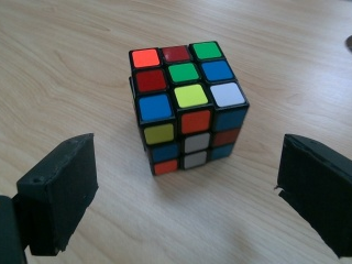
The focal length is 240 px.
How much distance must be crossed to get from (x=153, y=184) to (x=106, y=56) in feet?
0.48

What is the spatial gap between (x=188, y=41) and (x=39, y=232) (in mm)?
225

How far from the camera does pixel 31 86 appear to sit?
21.3cm

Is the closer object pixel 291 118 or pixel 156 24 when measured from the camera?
pixel 291 118

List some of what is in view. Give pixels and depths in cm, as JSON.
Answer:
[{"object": "cube", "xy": [185, 104], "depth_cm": 11.8}]

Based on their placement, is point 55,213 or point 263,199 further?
point 263,199

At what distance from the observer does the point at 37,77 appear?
0.22 meters

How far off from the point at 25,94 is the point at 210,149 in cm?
17.1

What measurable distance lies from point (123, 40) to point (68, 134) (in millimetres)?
125

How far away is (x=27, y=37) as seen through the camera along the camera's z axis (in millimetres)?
260

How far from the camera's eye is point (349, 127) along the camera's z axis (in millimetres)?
178

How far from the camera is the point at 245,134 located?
0.18 meters

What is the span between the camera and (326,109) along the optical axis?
0.19 metres

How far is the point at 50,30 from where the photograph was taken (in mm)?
268

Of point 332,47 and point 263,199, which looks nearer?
point 263,199

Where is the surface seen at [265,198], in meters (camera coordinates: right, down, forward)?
(0.055, 0.041, 0.148)

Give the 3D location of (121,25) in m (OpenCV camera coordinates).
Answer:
(-0.062, -0.120, 0.268)

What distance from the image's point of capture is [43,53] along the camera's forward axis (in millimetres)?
242
